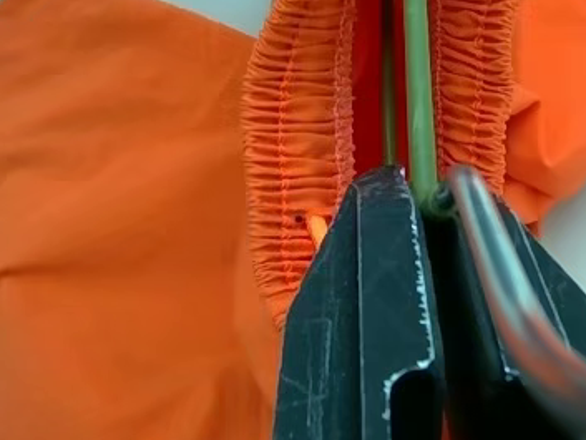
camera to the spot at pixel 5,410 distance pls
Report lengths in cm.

Close to 21.7 cm.

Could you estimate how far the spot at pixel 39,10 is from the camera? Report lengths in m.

Roughly 0.267 m from the viewpoint.

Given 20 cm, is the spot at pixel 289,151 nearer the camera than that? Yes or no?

Yes.

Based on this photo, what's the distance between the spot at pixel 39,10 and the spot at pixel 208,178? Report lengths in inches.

Straight line: 4.0 in.

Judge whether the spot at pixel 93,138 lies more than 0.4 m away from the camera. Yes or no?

No.

